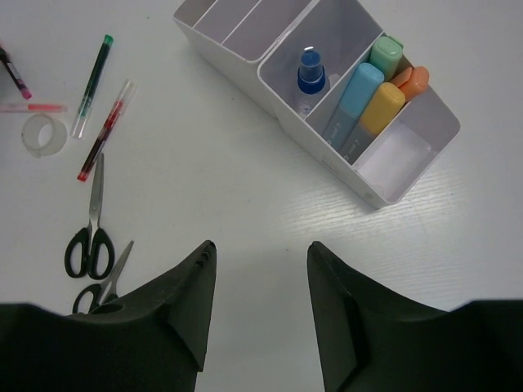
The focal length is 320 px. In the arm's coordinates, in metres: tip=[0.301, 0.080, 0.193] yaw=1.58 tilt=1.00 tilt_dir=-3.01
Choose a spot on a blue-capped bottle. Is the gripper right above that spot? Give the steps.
Blue-capped bottle: at (313, 81)
Spot straight below the gripper: (300, 245)
Offset right in the picture ≈ 0.023 m
Offset up in the picture ≈ 0.129 m
Picture right, in the arm's axes = (cos(yaw), sin(yaw)) = (cos(1.58), sin(1.58)) = (-0.009, 1.000)
Picture up, in the arm's axes = (-sin(yaw), cos(yaw)) = (-1.000, -0.009)
Move = offset right × picture right + offset up × picture up = 0.023 × (-0.009, 1.000) + 0.129 × (-1.000, -0.009) = (-0.129, 0.022) m
New position = tip + move = (0.301, 0.080) + (-0.129, 0.022) = (0.172, 0.102) m
Distance to move = √((-0.129)² + 0.022²) = 0.131 m
Lined up (within 0.02 m)? 0.131 ≥ 0.02, so no
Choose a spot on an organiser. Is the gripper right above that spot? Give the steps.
Organiser: at (253, 40)
Spot straight below the gripper: (300, 245)
Offset right in the picture ≈ -0.027 m
Offset up in the picture ≈ 0.179 m
Picture right, in the arm's axes = (cos(yaw), sin(yaw)) = (cos(1.58), sin(1.58)) = (-0.009, 1.000)
Picture up, in the arm's axes = (-sin(yaw), cos(yaw)) = (-1.000, -0.009)
Move = offset right × picture right + offset up × picture up = -0.027 × (-0.009, 1.000) + 0.179 × (-1.000, -0.009) = (-0.179, -0.029) m
New position = tip + move = (0.301, 0.080) + (-0.179, -0.029) = (0.122, 0.051) m
Distance to move = √((-0.179)² + (-0.029)²) = 0.181 m
Lined up (within 0.02 m)? 0.181 ≥ 0.02, so no
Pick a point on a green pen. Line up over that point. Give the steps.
Green pen: at (84, 110)
Spot straight below the gripper: (300, 245)
Offset right in the picture ≈ -0.274 m
Offset up in the picture ≈ 0.177 m
Picture right, in the arm's axes = (cos(yaw), sin(yaw)) = (cos(1.58), sin(1.58)) = (-0.009, 1.000)
Picture up, in the arm's axes = (-sin(yaw), cos(yaw)) = (-1.000, -0.009)
Move = offset right × picture right + offset up × picture up = -0.274 × (-0.009, 1.000) + 0.177 × (-1.000, -0.009) = (-0.175, -0.276) m
New position = tip + move = (0.301, 0.080) + (-0.175, -0.276) = (0.126, -0.196) m
Distance to move = √((-0.175)² + (-0.276)²) = 0.327 m
Lined up before the move (within 0.02 m)? 0.327 ≥ 0.02, so no
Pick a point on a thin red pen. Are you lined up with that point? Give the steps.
Thin red pen: at (120, 105)
Spot straight below the gripper: (300, 245)
Offset right in the picture ≈ -0.221 m
Offset up in the picture ≈ 0.177 m
Picture right, in the arm's axes = (cos(yaw), sin(yaw)) = (cos(1.58), sin(1.58)) = (-0.009, 1.000)
Picture up, in the arm's axes = (-sin(yaw), cos(yaw)) = (-1.000, -0.009)
Move = offset right × picture right + offset up × picture up = -0.221 × (-0.009, 1.000) + 0.177 × (-1.000, -0.009) = (-0.175, -0.223) m
New position = tip + move = (0.301, 0.080) + (-0.175, -0.223) = (0.126, -0.143) m
Distance to move = √((-0.175)² + (-0.223)²) = 0.283 m
Lined up (within 0.02 m)? 0.283 ≥ 0.02, so no
